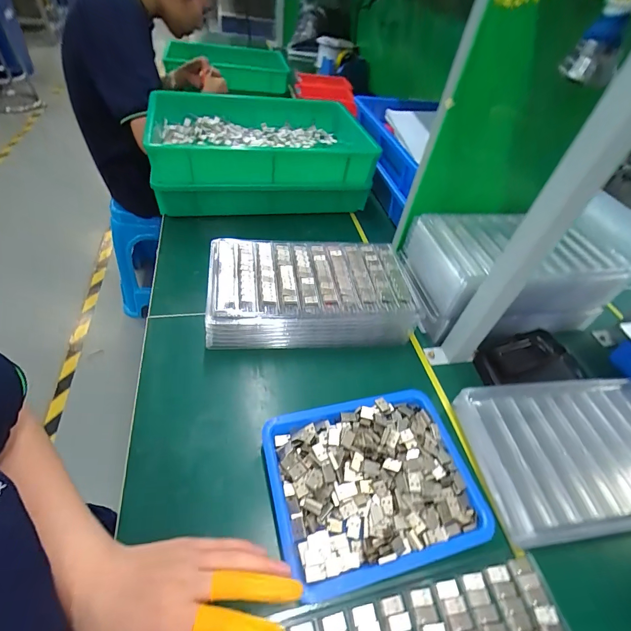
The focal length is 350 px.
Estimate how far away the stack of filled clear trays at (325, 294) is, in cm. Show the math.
Opposite edges: (205, 306), (420, 306)
Real size ~ 33.2 cm
Apparent size = 420 - 205 = 215 px
Distance from the camera = focal length * real size / apparent size = 350 * 33.2 / 215 = 54.0 cm
